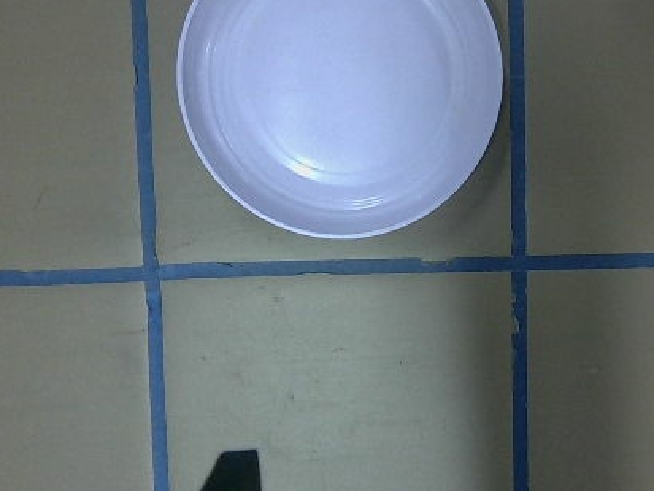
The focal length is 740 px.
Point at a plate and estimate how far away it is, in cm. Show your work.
Pixel: (342, 53)
Edges: (178, 74), (502, 74)
Apparent size = 502 - 178 = 324 px
Physical size ~ 20.1 cm
Distance from the camera = focal length * physical size / apparent size = 740 * 20.1 / 324 = 45.9 cm
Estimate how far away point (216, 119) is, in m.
0.47
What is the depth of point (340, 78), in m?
0.47
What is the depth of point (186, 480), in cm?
49.7
